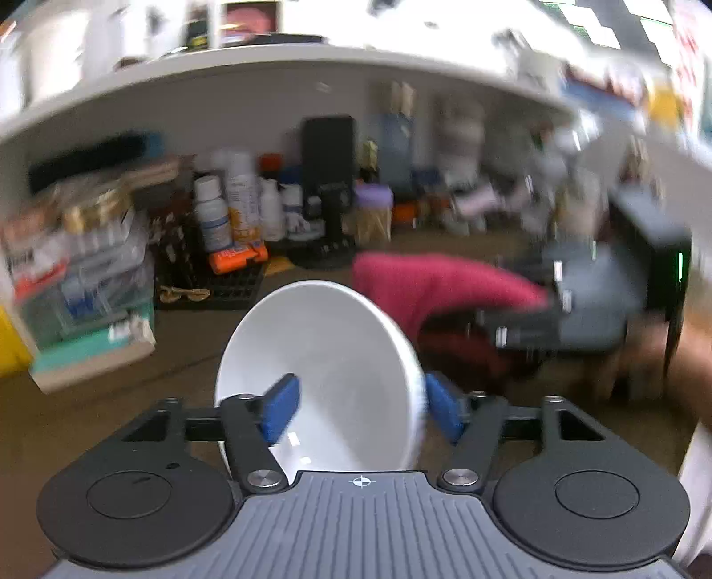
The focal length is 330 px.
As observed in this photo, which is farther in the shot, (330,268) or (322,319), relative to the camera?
(330,268)

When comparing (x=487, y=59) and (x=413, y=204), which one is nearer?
(x=413, y=204)

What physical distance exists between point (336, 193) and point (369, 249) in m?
0.086

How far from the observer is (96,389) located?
0.213 metres

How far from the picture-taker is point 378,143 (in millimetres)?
488

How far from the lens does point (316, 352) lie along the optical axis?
0.512 feet

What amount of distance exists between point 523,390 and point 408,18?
381.3cm

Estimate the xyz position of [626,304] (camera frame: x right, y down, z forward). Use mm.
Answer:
(167, 2, 163)

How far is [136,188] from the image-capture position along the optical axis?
288mm

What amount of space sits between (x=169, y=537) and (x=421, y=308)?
8.16 inches

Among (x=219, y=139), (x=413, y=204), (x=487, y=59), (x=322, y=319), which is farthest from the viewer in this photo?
(x=487, y=59)

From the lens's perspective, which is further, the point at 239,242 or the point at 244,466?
the point at 239,242

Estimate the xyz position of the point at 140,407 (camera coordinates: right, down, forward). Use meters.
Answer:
(-0.175, 0.083, 0.208)

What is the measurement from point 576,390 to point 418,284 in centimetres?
17.2

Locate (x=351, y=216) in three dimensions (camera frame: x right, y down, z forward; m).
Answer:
(-0.014, -0.105, 0.398)

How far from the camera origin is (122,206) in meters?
0.235

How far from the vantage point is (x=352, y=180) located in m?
0.363

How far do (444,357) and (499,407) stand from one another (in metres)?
0.184

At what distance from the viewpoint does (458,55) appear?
2925mm

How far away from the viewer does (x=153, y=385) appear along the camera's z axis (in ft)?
0.747

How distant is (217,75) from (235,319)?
0.316m

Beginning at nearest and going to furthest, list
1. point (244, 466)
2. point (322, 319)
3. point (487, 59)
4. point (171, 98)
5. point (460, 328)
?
point (244, 466) < point (322, 319) < point (460, 328) < point (171, 98) < point (487, 59)

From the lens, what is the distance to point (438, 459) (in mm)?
195
